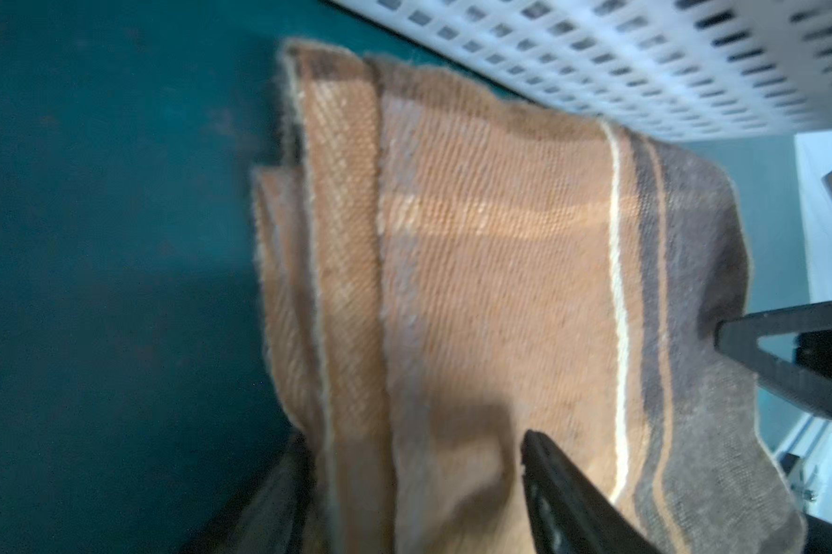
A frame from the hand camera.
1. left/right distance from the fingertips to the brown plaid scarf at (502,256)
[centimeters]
right 2.6 cm
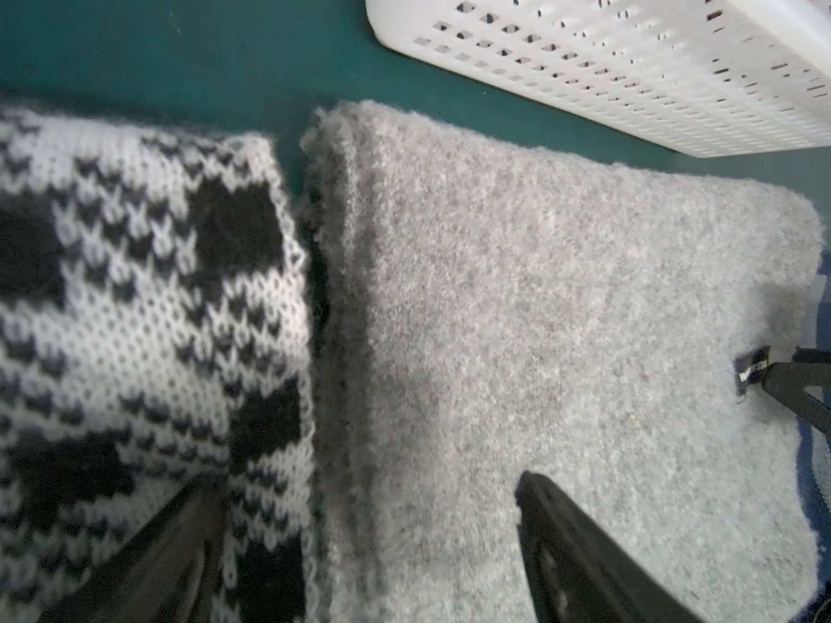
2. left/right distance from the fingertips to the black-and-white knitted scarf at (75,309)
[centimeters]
left 5.8 cm
